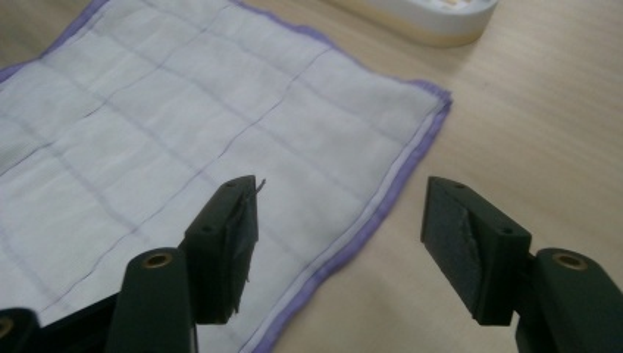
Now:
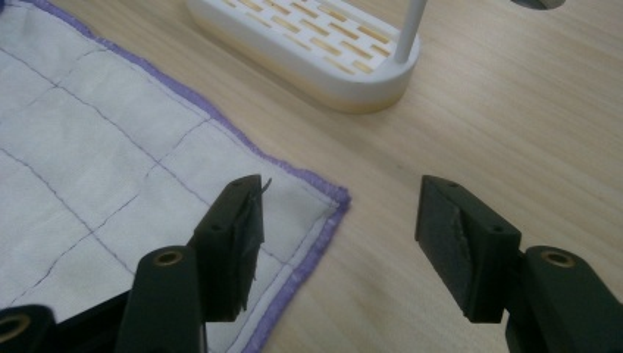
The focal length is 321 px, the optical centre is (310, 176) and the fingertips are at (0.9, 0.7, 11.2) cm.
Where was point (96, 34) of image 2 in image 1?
out of view
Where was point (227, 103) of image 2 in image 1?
[339, 41]
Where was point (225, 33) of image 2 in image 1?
out of view
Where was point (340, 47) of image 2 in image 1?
out of view
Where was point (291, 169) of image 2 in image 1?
[402, 81]
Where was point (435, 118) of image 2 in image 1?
[513, 50]
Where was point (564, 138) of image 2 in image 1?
out of view
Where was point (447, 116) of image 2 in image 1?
[523, 49]
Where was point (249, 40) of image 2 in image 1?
out of view
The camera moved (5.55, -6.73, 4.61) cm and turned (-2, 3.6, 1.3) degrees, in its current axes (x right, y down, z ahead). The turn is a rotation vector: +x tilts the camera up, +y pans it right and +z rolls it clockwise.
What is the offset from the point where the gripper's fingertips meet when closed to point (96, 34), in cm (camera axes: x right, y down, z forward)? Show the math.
Match in image 1: out of view, so can't triangulate
Depth ≈ 21.5 cm
Right of the camera ≈ -14.6 cm
Down from the camera ≈ -9.6 cm
From the fingertips = (right, down, depth) - fingertips = (-14.6, -9.6, 21.5) - (0.9, 0.7, 11.2) = (-15.5, -10.3, 10.3) cm
Between the fingers? no
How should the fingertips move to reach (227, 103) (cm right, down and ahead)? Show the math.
Match in image 1: (339, 41)
Lens distortion: small
Corrected for the turn = (339, 41) rotated by (2, -3.6, -1.3) degrees = (316, 28)
Shift in x = 316 - 227 = 89 px
Pixels from centre = 316 - 310 = 6 px
Depth = (focal length · move right - pixels from centre · move ahead) / shift = (321 · 5.55 - 6 · 4.61) / 89 = (1781.55 - 27.66) / 89 = 1753.89 / 89 = 19.7 cm
Right of the camera = (x - centre x) · depth / focal length = (227 - 310) · 19.7 / 321 = -5.1 cm
Down from the camera = (y - centre y) · depth / focal length = (103 - 176) · 19.7 / 321 = -4.5 cm
From the fingertips = (right, down, depth) - fingertips = (-5.1, -4.5, 19.7) - (0.9, 0.7, 11.2) = (-6.0, -5.2, 8.5) cm
Between the fingers? no
